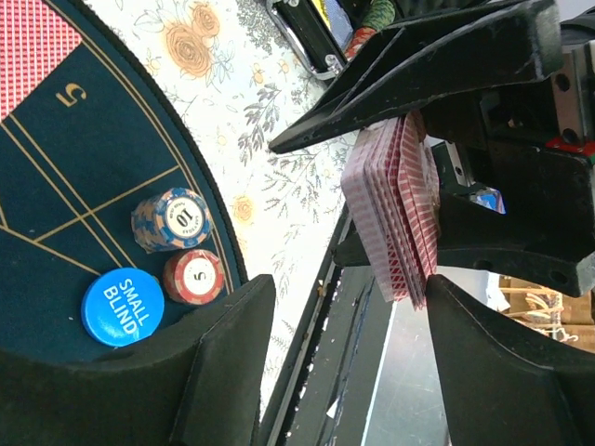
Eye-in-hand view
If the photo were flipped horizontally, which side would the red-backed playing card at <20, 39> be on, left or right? right
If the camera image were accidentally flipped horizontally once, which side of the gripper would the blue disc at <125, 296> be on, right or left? right
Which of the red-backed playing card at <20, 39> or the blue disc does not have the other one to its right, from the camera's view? the blue disc
